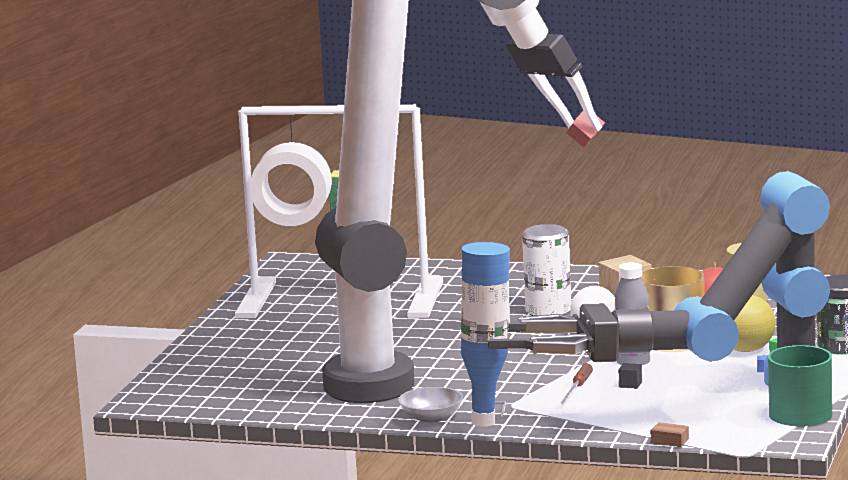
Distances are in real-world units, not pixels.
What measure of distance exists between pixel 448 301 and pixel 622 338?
607mm

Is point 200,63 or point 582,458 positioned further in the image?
point 200,63

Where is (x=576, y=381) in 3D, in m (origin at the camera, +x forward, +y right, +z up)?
(3.956, 0.203, -0.188)

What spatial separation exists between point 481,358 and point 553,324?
0.12 m

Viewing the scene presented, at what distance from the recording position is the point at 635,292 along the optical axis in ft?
13.13

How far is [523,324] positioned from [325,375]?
1.045 feet

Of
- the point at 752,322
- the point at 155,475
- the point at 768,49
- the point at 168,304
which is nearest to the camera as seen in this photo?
the point at 752,322

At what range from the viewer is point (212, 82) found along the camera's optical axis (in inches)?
301.73

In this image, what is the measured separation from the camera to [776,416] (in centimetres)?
380.4

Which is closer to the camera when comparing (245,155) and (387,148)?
(387,148)

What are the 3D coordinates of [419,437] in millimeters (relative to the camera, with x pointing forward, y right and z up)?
(3835, -6, -255)

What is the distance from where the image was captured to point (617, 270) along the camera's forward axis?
4.26 m

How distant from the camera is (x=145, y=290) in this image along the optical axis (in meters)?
6.74

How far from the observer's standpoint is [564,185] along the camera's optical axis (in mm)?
7354

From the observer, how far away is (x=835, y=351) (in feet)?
13.21

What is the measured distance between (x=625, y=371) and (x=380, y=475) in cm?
172.4

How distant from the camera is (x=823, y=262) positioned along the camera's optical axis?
6.68 m
